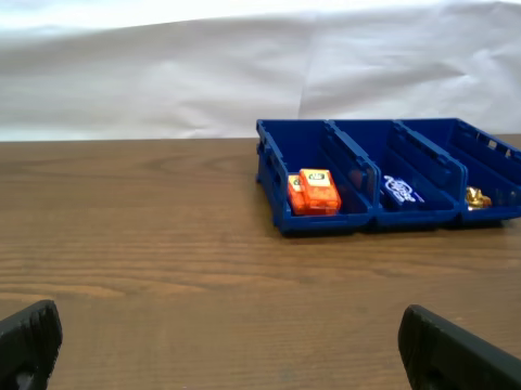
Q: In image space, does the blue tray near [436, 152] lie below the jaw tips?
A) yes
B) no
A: B
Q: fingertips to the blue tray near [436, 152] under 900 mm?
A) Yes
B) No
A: A
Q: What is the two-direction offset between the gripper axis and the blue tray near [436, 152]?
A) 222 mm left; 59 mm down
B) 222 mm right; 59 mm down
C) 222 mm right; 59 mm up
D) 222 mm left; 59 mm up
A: B
